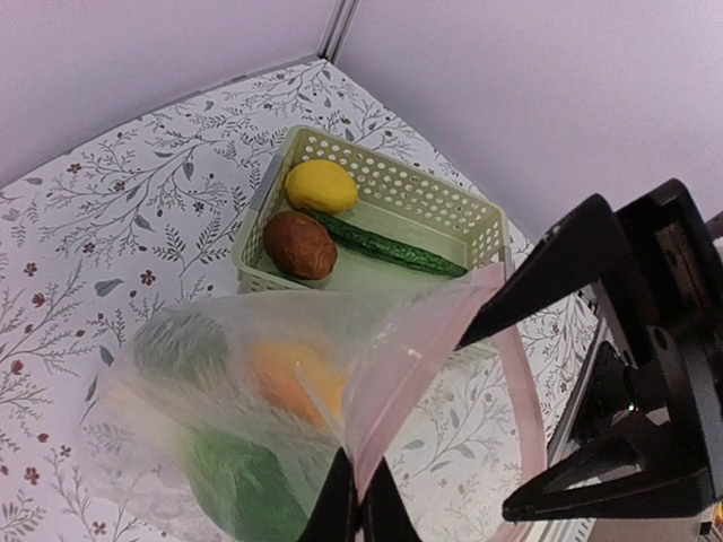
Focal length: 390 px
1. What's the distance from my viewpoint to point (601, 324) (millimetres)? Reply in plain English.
The range from the camera to point (601, 324) is 578 mm.
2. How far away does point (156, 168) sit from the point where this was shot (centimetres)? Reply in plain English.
From the viewpoint of this photo, point (156, 168) is 42.7 cm away.
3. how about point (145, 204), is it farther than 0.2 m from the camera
yes
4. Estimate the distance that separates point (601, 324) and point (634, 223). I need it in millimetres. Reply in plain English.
distance from point (601, 324) to point (634, 223) is roughly 592 mm
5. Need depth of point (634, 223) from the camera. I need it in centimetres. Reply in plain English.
Relative to the camera, point (634, 223) sits at a depth of 10.4 cm.
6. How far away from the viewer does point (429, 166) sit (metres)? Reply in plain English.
Point (429, 166) appears at a camera distance of 0.605 m.
